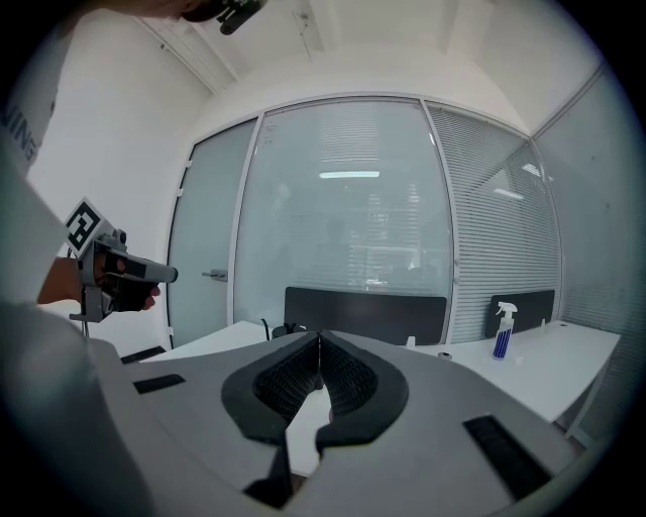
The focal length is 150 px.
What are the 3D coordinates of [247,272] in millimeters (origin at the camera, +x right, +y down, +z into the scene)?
(-451, 97, 866)

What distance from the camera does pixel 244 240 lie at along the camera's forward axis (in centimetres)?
88.7

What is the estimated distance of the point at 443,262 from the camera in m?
0.641

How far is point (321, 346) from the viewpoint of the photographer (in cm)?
9.4

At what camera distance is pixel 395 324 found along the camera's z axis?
640mm

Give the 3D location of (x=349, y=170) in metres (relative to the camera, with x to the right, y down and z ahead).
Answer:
(0.153, -0.480, 0.778)

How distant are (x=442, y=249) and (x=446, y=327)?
393 mm

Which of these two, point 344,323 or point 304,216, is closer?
point 344,323

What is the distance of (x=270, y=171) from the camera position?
0.890 metres

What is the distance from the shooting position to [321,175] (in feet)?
2.661

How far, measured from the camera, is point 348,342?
83mm

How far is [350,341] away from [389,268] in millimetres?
686

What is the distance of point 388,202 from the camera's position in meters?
0.722

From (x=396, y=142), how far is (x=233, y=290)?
4.411ft

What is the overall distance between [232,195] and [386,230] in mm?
1030

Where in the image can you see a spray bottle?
[502, 342]

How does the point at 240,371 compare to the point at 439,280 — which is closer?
the point at 240,371
